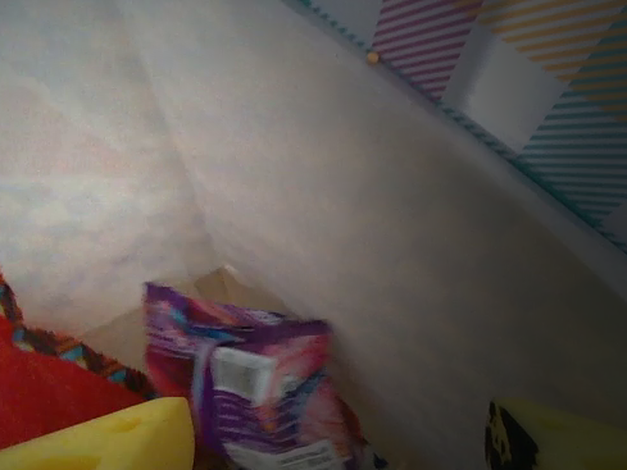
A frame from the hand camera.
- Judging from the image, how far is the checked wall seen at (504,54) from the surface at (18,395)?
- Around 0.378 meters.
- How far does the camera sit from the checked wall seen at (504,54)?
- It's roughly 0.383 meters from the lens.
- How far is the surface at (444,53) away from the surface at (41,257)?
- Roughly 0.354 meters in a straight line.
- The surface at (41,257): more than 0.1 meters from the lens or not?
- yes
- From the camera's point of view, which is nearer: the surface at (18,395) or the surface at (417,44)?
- The surface at (18,395) is nearer the lens.
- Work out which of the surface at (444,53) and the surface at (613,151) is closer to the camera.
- Closer: the surface at (613,151)
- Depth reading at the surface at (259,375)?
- I'd say 0.188 meters.
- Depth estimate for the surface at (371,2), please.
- Maybe 0.452 meters.
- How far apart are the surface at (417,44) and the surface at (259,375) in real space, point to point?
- Approximately 0.355 meters.
